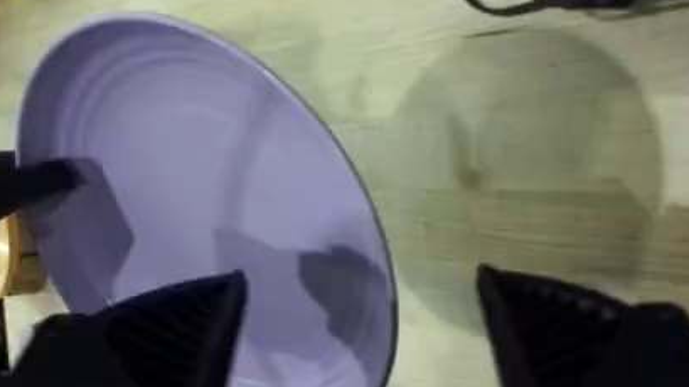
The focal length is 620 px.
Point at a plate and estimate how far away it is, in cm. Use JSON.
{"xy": [196, 219], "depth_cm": 25.1}
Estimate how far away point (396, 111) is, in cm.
40.9
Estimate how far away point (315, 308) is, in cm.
22.6
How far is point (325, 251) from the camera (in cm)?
21.4
